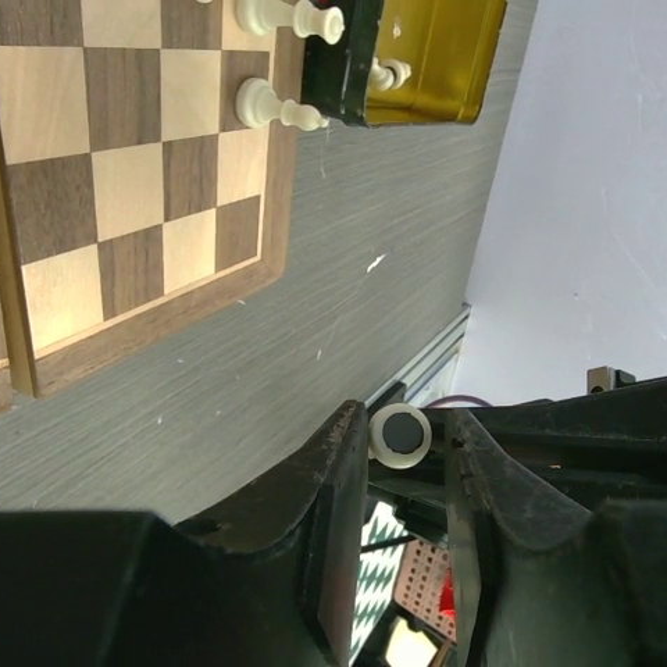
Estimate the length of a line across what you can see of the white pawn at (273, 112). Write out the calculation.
Real size: about 3.0 cm
Edge pixels: (237, 92), (304, 129)
Size in the image = sqrt((304 - 237)^2 + (129 - 92)^2) = 77 px
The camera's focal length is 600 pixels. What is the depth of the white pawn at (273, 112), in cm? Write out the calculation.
Distance = focal length * real size / size in the image = 600 * 3.0 / 77 = 23.4 cm
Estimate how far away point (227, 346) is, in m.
0.343
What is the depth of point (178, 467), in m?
0.343
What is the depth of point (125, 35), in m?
0.184
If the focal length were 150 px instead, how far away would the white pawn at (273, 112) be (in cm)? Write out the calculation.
Distance = focal length * real size / size in the image = 150 * 3.0 / 77 = 5.8 cm
